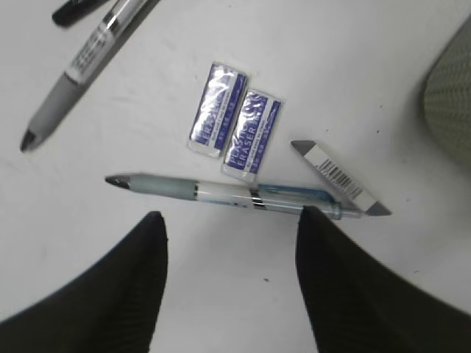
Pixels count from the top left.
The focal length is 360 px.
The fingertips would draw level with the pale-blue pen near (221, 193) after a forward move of 81 mm.
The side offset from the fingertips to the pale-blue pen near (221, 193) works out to 5 mm left.
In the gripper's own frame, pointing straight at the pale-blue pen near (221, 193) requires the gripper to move down.
